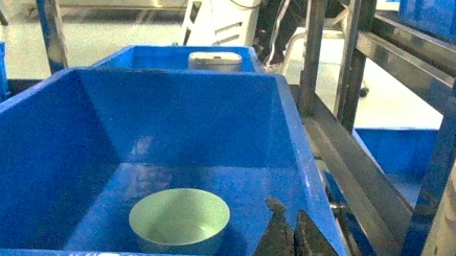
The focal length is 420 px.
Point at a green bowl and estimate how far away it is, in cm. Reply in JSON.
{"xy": [174, 222], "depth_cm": 55.8}
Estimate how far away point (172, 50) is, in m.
1.069
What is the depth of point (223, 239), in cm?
54.5
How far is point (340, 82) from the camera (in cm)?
106.0
